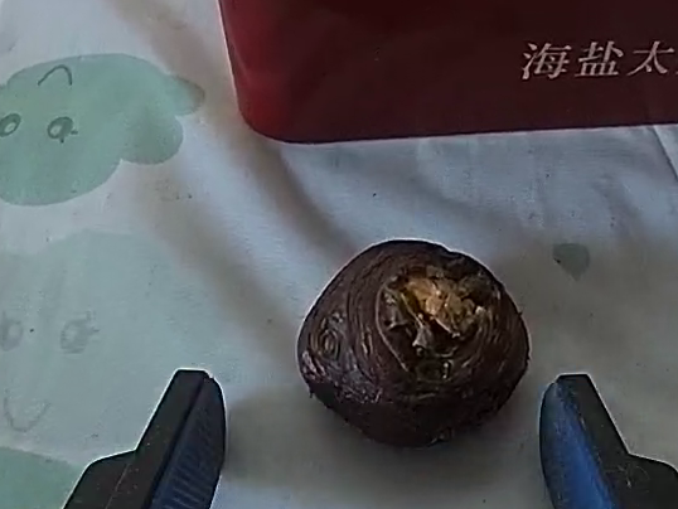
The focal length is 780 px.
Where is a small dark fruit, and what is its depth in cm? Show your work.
Position in the image: (412, 344)
Edge pixels: (329, 284), (503, 405)
Size in pixels = sqrt((503 - 329)^2 + (405 - 284)^2) = 212 px
Real size ≈ 3.4 cm
Depth = focal length * real size / size in pixels = 780 * 3.4 / 212 = 12.5 cm
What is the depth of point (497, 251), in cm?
14.7
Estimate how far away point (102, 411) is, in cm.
12.6
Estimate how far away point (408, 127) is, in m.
0.16
